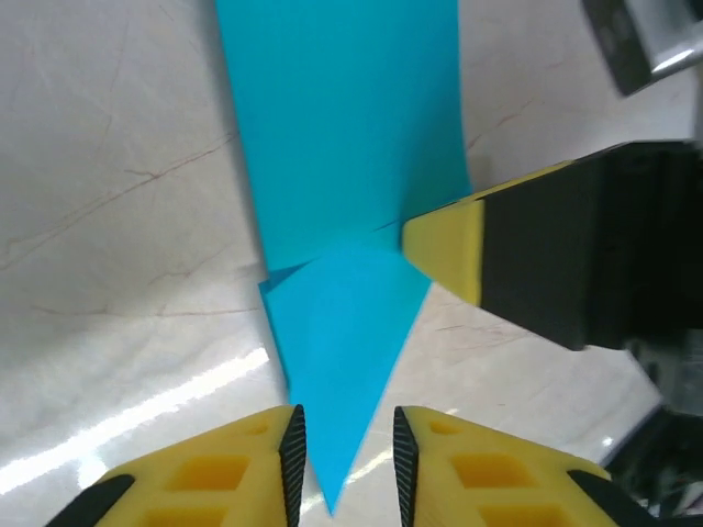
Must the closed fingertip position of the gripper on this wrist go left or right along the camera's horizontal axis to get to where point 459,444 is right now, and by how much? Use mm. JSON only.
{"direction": "right", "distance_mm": 18}

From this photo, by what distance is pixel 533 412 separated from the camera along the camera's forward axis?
0.798 feet

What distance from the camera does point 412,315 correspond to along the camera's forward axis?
179mm

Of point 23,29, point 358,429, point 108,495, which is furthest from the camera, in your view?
point 358,429

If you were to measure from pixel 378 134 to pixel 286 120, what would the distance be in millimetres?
36

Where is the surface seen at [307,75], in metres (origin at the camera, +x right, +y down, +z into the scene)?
(-0.012, -0.060, 0.137)

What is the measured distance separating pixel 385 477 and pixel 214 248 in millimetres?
126

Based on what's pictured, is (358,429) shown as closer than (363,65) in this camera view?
No

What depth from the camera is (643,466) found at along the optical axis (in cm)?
31.4

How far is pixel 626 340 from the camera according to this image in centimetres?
12.1

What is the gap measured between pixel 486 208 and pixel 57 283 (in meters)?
0.122

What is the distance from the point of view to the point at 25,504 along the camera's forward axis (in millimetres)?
115

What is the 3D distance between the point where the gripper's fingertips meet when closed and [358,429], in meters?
0.083

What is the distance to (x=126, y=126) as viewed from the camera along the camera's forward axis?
0.113 metres

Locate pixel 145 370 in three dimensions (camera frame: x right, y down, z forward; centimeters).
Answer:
(-5.9, 3.1, 12.6)

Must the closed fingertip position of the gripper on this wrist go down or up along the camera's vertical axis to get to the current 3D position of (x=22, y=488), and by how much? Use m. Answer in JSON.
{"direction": "down", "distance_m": 0.024}

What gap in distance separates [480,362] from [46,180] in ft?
0.616

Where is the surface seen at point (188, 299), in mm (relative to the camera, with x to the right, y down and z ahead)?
(-47, 10, 130)

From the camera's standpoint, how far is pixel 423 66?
0.161m

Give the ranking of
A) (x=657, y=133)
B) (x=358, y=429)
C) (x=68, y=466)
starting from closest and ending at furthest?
1. (x=68, y=466)
2. (x=358, y=429)
3. (x=657, y=133)

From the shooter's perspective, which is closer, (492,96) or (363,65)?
(363,65)

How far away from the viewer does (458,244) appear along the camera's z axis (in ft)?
0.455

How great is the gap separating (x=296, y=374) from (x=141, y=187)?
3.07 inches

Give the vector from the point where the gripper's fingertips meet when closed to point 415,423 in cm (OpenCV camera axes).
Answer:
(1.2, -0.7, -1.5)

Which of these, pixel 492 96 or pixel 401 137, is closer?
pixel 401 137

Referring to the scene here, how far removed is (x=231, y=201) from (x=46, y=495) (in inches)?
3.80

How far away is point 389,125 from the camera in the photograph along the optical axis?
6.20 inches
